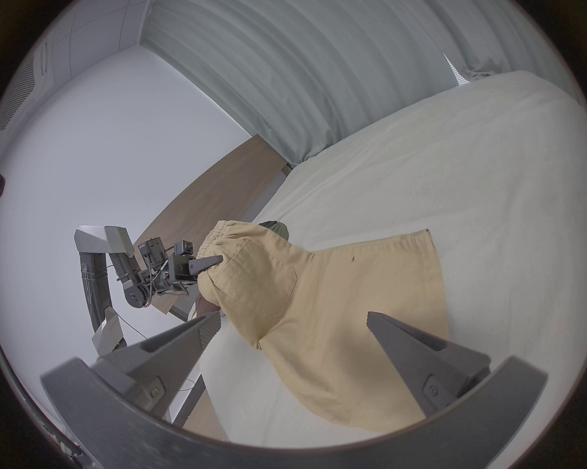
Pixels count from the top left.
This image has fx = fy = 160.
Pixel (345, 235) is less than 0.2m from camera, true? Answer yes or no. No.
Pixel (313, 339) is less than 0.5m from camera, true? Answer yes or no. Yes.
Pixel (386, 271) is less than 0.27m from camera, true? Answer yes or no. Yes.
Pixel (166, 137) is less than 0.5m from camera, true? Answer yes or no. No.
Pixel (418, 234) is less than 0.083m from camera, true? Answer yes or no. No.
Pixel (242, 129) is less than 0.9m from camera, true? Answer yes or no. No.
